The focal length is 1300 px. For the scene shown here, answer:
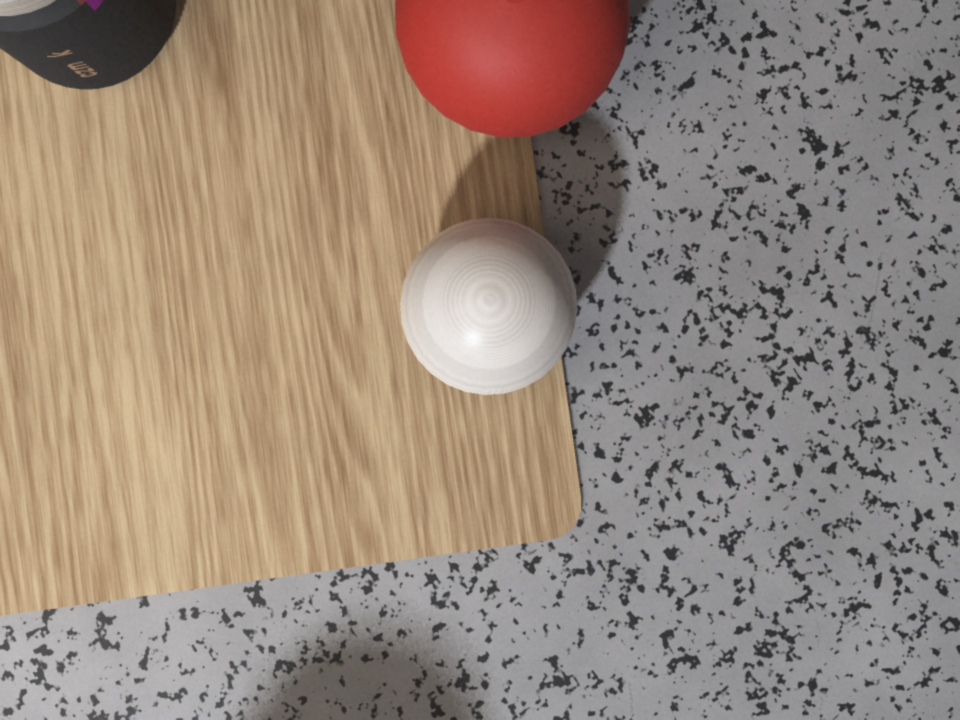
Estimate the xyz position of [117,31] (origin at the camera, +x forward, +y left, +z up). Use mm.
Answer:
(405, 112, 102)

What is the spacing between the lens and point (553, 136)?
1.482 ft

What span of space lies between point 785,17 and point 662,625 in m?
0.214

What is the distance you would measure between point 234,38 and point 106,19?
65mm

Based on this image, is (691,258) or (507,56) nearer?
(507,56)

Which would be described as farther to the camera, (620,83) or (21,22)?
(620,83)

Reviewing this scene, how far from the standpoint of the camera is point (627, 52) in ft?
1.484

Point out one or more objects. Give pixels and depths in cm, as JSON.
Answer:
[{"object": "ball", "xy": [488, 306], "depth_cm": 39.1}]

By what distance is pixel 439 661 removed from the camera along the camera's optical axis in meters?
0.447

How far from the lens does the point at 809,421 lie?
44.9 centimetres

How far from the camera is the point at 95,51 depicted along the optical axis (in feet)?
1.337

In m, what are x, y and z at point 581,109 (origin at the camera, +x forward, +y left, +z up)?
(0.411, -0.032, 0.079)

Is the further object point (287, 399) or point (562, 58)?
point (287, 399)

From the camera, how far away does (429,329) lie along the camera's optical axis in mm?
400

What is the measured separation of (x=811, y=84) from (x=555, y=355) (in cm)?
13.8

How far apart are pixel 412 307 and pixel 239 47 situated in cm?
12.0

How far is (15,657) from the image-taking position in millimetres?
448

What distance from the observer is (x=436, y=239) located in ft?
1.344
